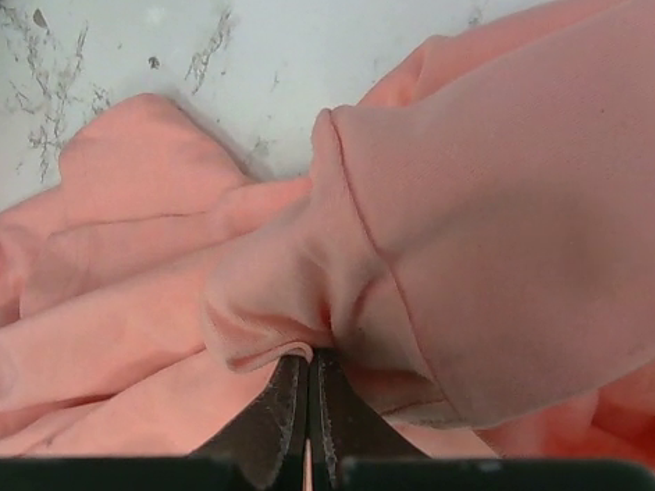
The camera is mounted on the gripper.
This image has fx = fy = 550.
Which has the larger distance to the camera, the spot at (481, 228) or the spot at (171, 452)? That's the spot at (171, 452).
What is the depth value of the spot at (157, 242)? Use millimeters. The spot at (157, 242) sits about 240 mm away.
Does the spot at (360, 4) lie farther from the camera than the spot at (495, 170)? Yes or no? Yes
What's the distance between the spot at (481, 228) and the spot at (157, 242)? Use millimeters. Straight line: 158 mm.
Depth order question: does the spot at (96, 245) come after the spot at (465, 0) going away from the camera? Yes or no? Yes
How far does the spot at (360, 4) sit from the spot at (495, 170)? Use millimeters. Approximately 119 mm.
Determine the distance from the spot at (465, 0) to the spot at (171, 452). Use millimeters. 207 mm or so.
